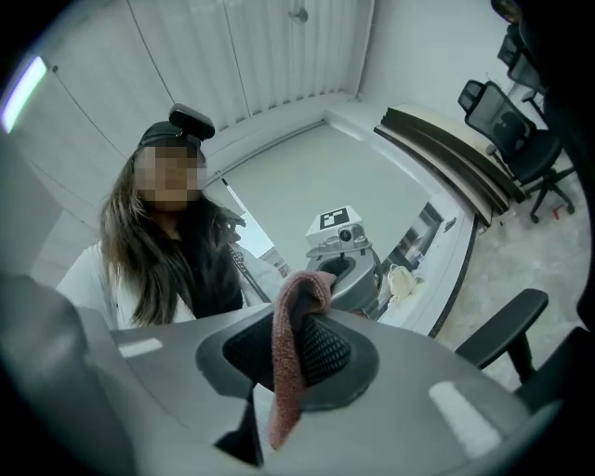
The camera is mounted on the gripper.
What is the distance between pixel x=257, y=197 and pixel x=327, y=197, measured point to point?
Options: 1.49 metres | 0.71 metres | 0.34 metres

0.71 metres

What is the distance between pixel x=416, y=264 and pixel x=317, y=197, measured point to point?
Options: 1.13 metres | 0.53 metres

1.13 metres

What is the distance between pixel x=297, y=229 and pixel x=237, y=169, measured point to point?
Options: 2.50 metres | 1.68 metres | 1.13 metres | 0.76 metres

1.13 metres

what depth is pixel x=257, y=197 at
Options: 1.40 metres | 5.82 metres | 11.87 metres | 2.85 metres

1.40 metres

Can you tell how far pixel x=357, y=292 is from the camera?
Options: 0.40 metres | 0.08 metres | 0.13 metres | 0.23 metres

0.13 metres

